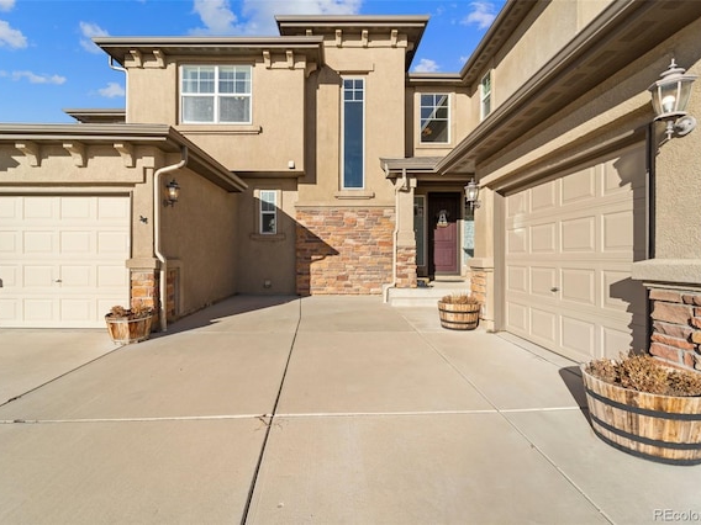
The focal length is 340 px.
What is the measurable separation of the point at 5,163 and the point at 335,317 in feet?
22.0

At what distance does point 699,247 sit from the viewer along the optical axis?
2878 mm

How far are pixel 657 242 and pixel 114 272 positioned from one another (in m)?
7.72

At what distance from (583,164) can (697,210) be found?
1667 millimetres

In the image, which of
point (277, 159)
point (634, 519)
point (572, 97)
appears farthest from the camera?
point (277, 159)

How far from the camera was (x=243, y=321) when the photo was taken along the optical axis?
6985 millimetres

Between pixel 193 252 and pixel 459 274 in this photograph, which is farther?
pixel 459 274

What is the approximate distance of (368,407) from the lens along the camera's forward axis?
3.26 m

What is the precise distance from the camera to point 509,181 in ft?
18.9

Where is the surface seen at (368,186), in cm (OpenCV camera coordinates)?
(55, -244, 1104)

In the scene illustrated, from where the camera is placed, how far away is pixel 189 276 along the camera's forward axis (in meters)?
7.58

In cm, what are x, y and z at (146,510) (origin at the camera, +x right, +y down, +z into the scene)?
(-120, 146, 196)

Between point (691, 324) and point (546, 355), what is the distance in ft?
7.07

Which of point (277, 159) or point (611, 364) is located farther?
point (277, 159)

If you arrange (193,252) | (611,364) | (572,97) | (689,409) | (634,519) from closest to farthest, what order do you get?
1. (634,519)
2. (689,409)
3. (611,364)
4. (572,97)
5. (193,252)

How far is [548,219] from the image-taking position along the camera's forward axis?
4.97m

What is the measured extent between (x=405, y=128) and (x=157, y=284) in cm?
906

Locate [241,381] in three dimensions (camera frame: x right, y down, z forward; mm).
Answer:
(-1252, 1358, 3842)

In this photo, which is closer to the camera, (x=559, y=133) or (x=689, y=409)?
(x=689, y=409)

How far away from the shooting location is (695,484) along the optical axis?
2.26 m

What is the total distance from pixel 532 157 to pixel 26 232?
8.68m

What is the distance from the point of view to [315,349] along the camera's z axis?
16.6 feet

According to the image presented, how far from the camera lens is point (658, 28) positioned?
9.97ft
